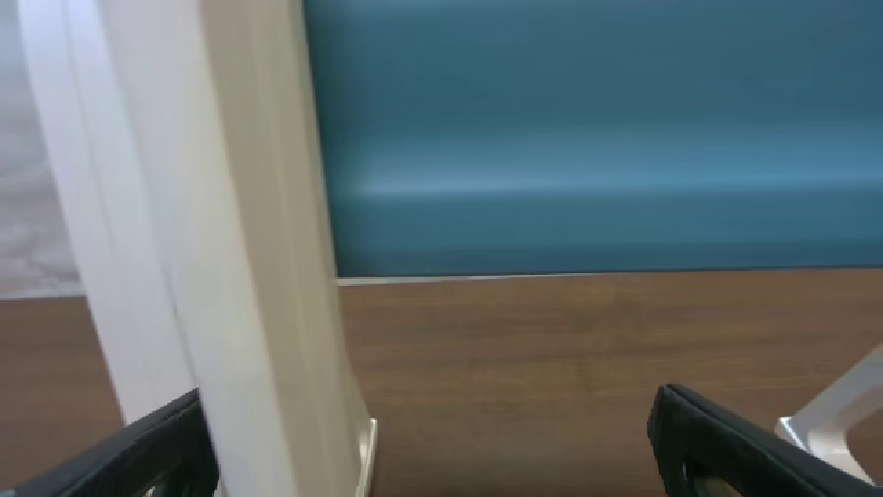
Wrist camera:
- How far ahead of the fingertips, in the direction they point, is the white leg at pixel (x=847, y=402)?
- 100 millimeters
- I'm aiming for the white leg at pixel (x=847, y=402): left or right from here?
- Right
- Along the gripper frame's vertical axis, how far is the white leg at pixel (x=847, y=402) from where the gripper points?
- Down 106 millimeters
